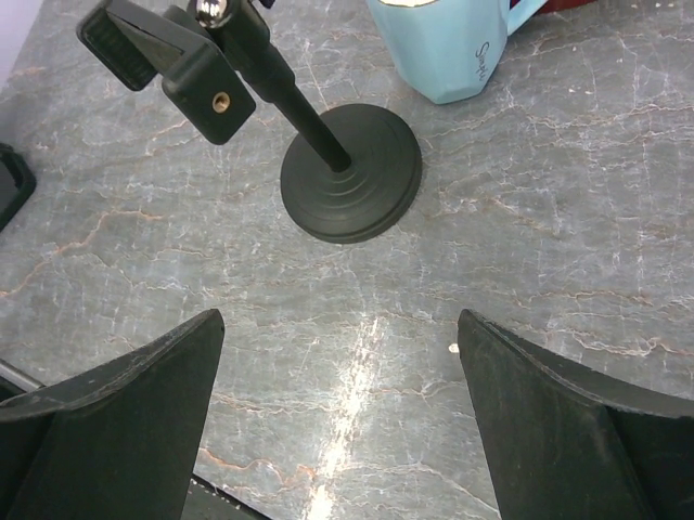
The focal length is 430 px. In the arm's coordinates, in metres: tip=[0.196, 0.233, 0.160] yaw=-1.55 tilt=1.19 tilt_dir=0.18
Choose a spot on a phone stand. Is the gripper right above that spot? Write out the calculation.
Phone stand: at (350, 183)
Where the gripper would land: (423, 351)
Error right in the image ~ -0.041 m
Error up in the image ~ 0.120 m
Image right, in the arm's axes = (cos(yaw), sin(yaw)) = (cos(-1.55), sin(-1.55)) = (0.021, -1.000)
Image up, in the arm's axes = (-sin(yaw), cos(yaw)) = (1.000, 0.021)
Move = error right * image right + error up * image up = -0.041 * (0.021, -1.000) + 0.120 * (1.000, 0.021) = (0.119, 0.044) m
Target = tip + move = (0.196, 0.233) + (0.119, 0.044) = (0.315, 0.277) m
Length of the move = sqrt(0.119**2 + 0.044**2) = 0.127 m
Lined up (within 0.02 m)? 0.127 >= 0.02, so no
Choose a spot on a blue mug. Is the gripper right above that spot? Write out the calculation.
Blue mug: at (447, 43)
Where the gripper would land: (423, 351)
Error right in the image ~ 0.041 m
Error up in the image ~ 0.165 m
Image right, in the arm's axes = (cos(yaw), sin(yaw)) = (cos(-1.55), sin(-1.55)) = (0.021, -1.000)
Image up, in the arm's axes = (-sin(yaw), cos(yaw)) = (1.000, 0.021)
Move = error right * image right + error up * image up = 0.041 * (0.021, -1.000) + 0.165 * (1.000, 0.021) = (0.166, -0.038) m
Target = tip + move = (0.196, 0.233) + (0.166, -0.038) = (0.362, 0.195) m
Length of the move = sqrt(0.166**2 + (-0.038)**2) = 0.170 m
Lined up (within 0.02 m)? 0.170 >= 0.02, so no
